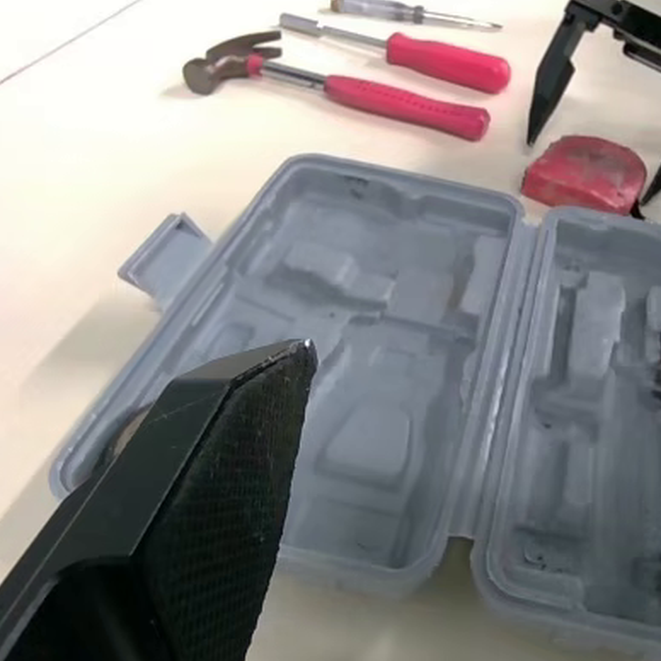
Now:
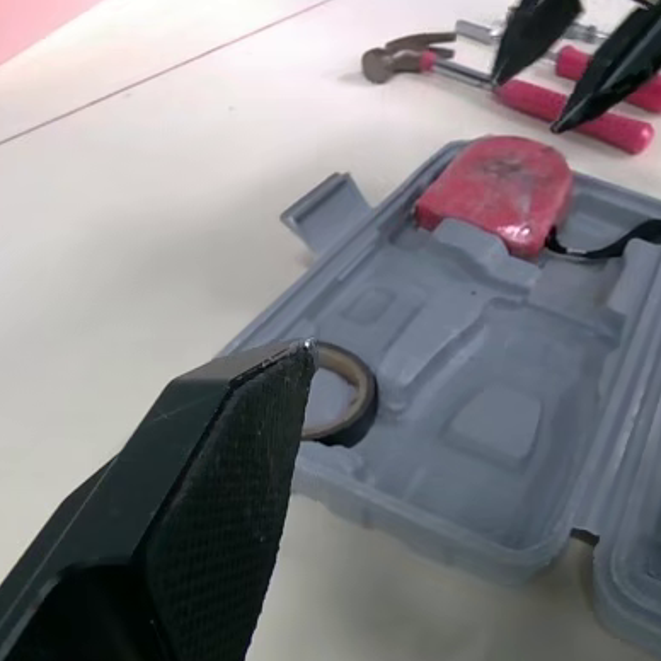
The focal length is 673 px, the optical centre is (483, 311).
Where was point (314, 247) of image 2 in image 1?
[159, 298]
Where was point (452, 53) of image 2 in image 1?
[279, 52]
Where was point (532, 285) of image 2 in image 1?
[388, 298]
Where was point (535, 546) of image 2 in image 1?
[418, 559]
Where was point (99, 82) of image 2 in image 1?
out of view
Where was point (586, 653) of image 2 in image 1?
[477, 644]
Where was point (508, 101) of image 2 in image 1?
[341, 99]
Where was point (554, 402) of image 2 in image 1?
[421, 413]
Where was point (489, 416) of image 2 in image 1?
[362, 439]
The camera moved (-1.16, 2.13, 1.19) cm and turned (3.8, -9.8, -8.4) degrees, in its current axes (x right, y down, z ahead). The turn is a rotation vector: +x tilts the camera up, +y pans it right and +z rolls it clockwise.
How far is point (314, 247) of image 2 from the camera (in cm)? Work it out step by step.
Same point in image 1: (159, 298)
Lens distortion: small
With the camera's turn undone = (159, 298) rotated by (-3.8, 9.8, 8.4) degrees = (293, 306)
Shift in y = 306 - 247 = 59 px
Pixels from centre = 306 - 311 = -5 px
Depth = (focal length · move down - pixels from centre · move ahead) / shift = (673 · 2.13 - (-5) · 1.19) / 59 = (1433.49 - (-5.95)) / 59 = 1439.44 / 59 = 24.4 cm
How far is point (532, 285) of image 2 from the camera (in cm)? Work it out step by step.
Same point in image 1: (388, 298)
Lens distortion: small
With the camera's turn undone = (388, 298) rotated by (-3.8, 9.8, 8.4) degrees = (503, 337)
Shift in y = 337 - 285 = 52 px
Pixels from centre = 337 - 311 = 26 px
Depth = (focal length · move down - pixels from centre · move ahead) / shift = (673 · 2.13 - 26 · 1.19) / 52 = (1433.49 - 30.94) / 52 = 1402.55 / 52 = 27.0 cm
